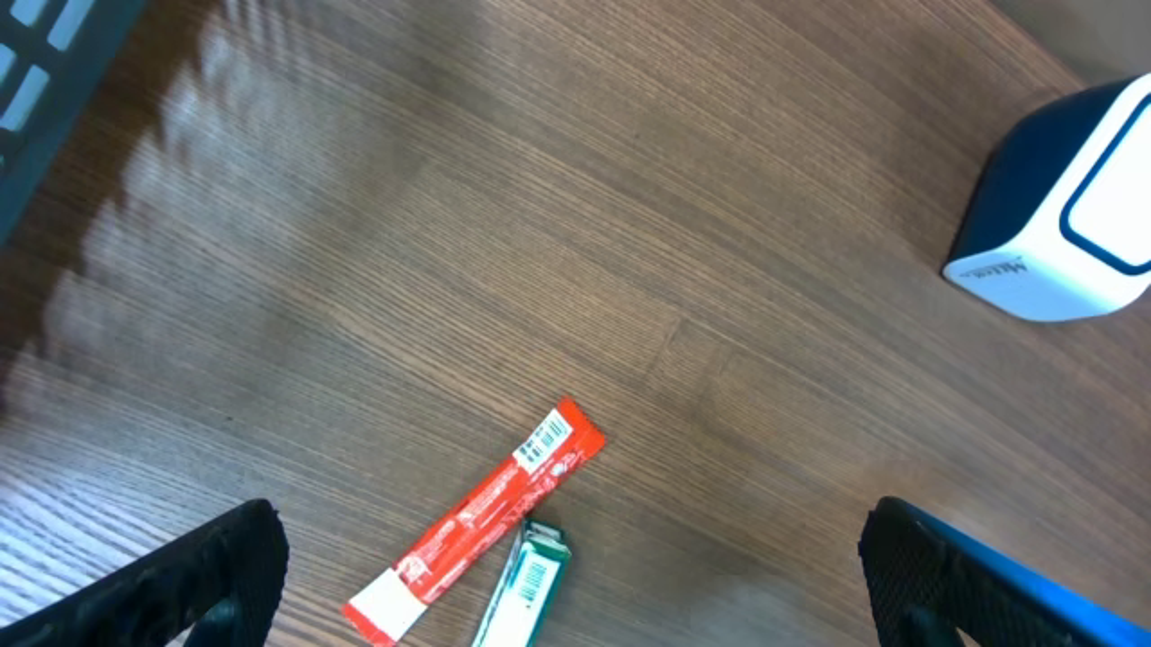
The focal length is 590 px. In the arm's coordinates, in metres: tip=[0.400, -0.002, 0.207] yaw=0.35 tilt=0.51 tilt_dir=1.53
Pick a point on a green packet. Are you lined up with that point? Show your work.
Green packet: at (542, 554)
Where the gripper would land: (485, 393)
Offset right in the picture ≈ 0.026 m
Offset up in the picture ≈ -0.074 m
Picture right, in the arm's axes = (cos(yaw), sin(yaw)) = (cos(0.35), sin(0.35)) = (0.939, 0.343)
Picture up, in the arm's axes = (-sin(yaw), cos(yaw)) = (-0.343, 0.939)
Move = offset right × picture right + offset up × picture up = 0.026 × (0.939, 0.343) + (-0.074) × (-0.343, 0.939) = (0.050, -0.061) m
New position = tip + move = (0.400, -0.002) + (0.050, -0.061) = (0.450, -0.063) m
Distance to move = √(0.050² + (-0.061)²) = 0.079 m
Lined up (within 0.02 m)? 0.079 ≥ 0.02, so no
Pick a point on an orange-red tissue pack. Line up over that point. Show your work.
Orange-red tissue pack: at (565, 441)
Where the gripper would land: (485, 393)
Offset right in the picture ≈ 0.043 m
Offset up in the picture ≈ -0.026 m
Picture right, in the arm's axes = (cos(yaw), sin(yaw)) = (cos(0.35), sin(0.35)) = (0.939, 0.343)
Picture up, in the arm's axes = (-sin(yaw), cos(yaw)) = (-0.343, 0.939)
Move = offset right × picture right + offset up × picture up = 0.043 × (0.939, 0.343) + (-0.026) × (-0.343, 0.939) = (0.049, -0.010) m
New position = tip + move = (0.400, -0.002) + (0.049, -0.010) = (0.449, -0.012) m
Distance to move = √(0.049² + (-0.010)²) = 0.050 m
Already lined up (within 0.02 m)? 0.050 ≥ 0.02, so no
